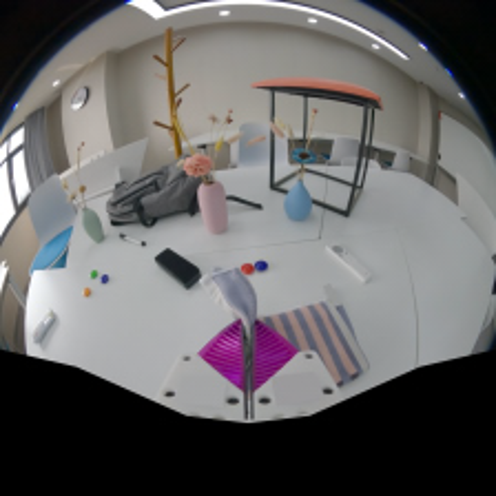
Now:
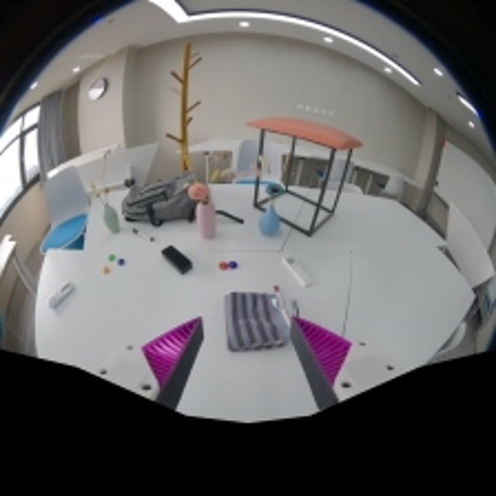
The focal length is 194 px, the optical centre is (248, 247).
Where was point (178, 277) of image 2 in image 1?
[181, 293]
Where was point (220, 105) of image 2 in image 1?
[210, 96]
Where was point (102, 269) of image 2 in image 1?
[84, 290]
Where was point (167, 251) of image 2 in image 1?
[162, 257]
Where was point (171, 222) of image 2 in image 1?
[167, 219]
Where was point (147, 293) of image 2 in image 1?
[139, 322]
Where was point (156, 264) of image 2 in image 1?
[150, 276]
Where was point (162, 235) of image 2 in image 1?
[156, 237]
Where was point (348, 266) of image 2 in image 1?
[400, 249]
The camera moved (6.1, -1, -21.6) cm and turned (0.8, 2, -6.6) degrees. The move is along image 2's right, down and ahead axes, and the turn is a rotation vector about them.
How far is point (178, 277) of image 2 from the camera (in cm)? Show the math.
In image 1: (181, 293)
Lens distortion: small
Corrected for the turn = (181, 293) rotated by (-0.8, -2, 6.6) degrees = (168, 288)
Parallax in y = 288 - 277 = 11 px
Pixels from centre = 288 - 247 = 41 px
Depth = (focal length × move down - pixels from centre × move ahead) / parallax = (194 × (-1) - 41 × (-21.6)) / 11 = (-194 - (-885.6)) / 11 = 691.6 / 11 = 62.9 cm
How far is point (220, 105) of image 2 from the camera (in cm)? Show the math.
In image 1: (210, 96)
Lens distortion: too large to triangulate
Depth ≈ 213.9 cm
